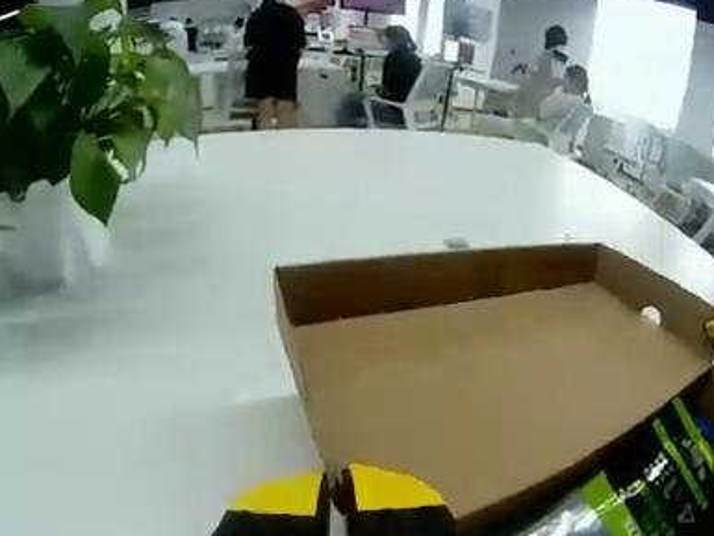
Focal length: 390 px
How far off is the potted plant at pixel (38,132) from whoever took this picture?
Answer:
22.7 centimeters
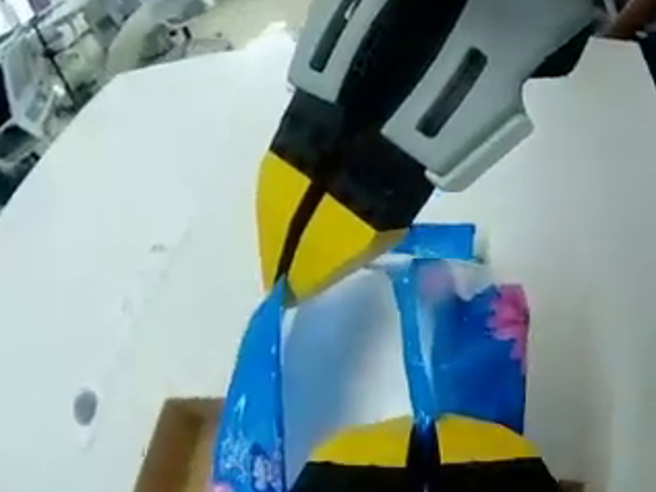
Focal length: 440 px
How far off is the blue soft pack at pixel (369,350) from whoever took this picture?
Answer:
13.4 centimeters
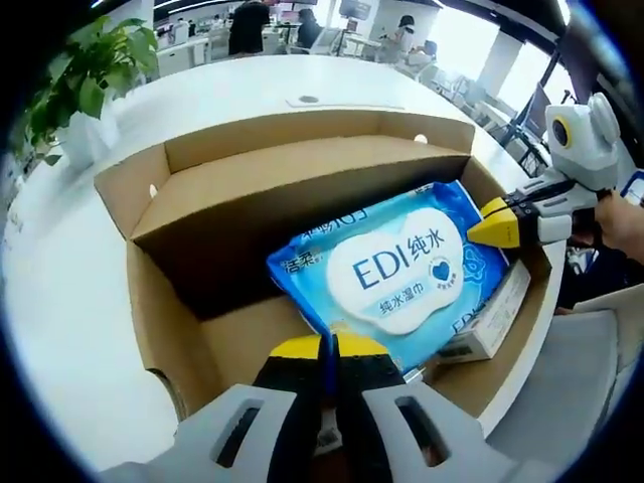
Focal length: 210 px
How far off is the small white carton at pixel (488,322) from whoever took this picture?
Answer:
11.0 centimeters
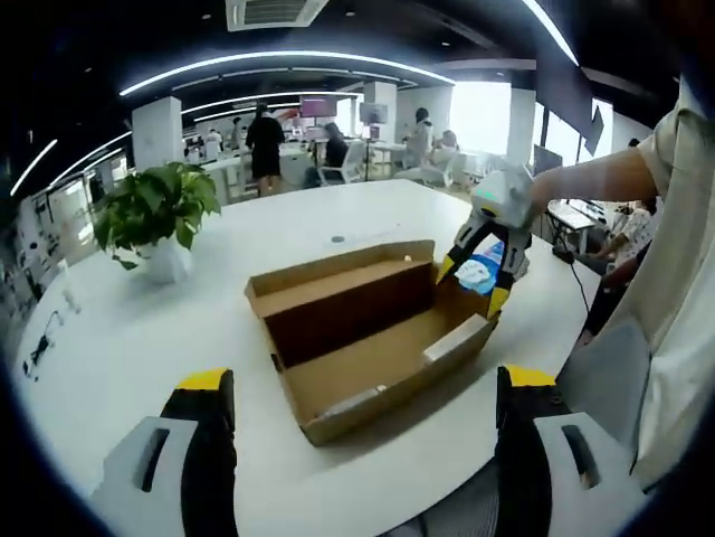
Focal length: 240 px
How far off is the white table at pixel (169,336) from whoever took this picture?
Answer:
32.0 centimeters
